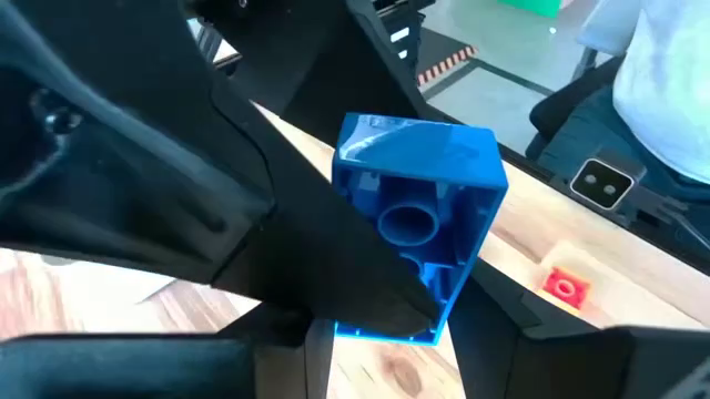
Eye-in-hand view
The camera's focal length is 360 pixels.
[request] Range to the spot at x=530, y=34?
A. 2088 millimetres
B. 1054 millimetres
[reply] A
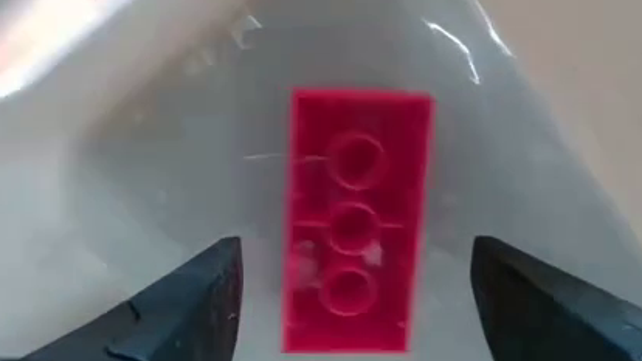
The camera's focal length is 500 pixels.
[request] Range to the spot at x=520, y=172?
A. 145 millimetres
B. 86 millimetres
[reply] A
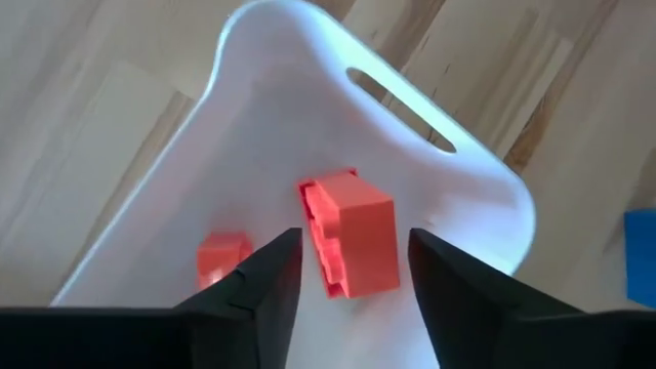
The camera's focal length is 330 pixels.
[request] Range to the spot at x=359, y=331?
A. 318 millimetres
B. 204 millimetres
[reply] B
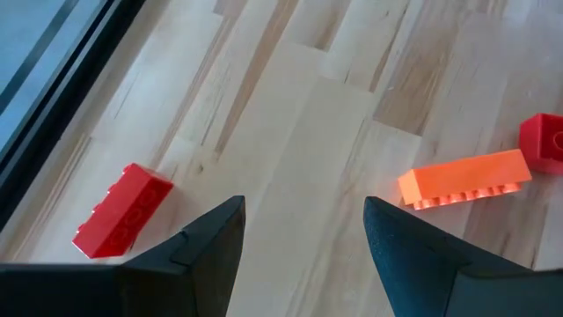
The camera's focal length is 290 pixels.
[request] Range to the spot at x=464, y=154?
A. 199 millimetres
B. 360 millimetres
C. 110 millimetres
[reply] A
